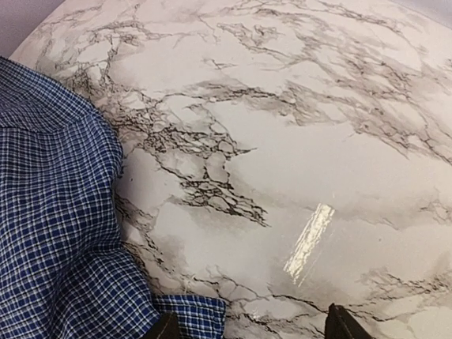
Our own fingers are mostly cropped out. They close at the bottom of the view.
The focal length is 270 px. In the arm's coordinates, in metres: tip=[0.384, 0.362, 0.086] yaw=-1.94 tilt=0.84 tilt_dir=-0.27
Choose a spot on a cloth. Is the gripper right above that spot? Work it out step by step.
Cloth: pixel (77, 304)
Spot straight below the gripper: (261, 311)
Error right in the picture ≈ -0.105 m
Error up in the picture ≈ -0.002 m
Picture right, in the arm's axes = (cos(yaw), sin(yaw)) = (cos(-1.94), sin(-1.94)) = (-0.361, -0.933)
Picture up, in the arm's axes = (-sin(yaw), cos(yaw)) = (0.933, -0.361)
Move = error right × picture right + error up × picture up = -0.105 × (-0.361, -0.933) + (-0.002) × (0.933, -0.361) = (0.036, 0.099) m
Goal = tip + move = (0.384, 0.362) + (0.036, 0.099) = (0.420, 0.461) m
Distance to move = √(0.036² + 0.099²) = 0.105 m
Lined up (within 0.02 m)? 0.105 ≥ 0.02, so no
